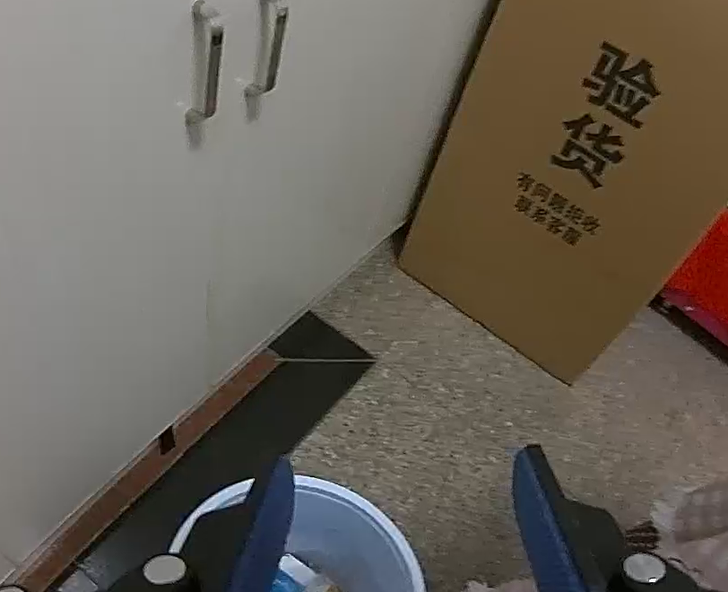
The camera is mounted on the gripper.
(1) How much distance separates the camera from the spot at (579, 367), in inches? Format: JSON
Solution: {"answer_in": 39.0}
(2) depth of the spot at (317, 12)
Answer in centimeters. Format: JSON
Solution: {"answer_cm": 45.9}
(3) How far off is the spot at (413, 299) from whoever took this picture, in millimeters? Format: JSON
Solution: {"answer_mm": 1078}
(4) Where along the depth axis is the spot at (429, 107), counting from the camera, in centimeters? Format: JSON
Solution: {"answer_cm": 82.5}
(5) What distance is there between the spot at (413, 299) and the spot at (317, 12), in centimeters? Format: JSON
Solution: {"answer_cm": 68.9}
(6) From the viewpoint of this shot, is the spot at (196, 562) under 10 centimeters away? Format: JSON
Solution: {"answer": true}
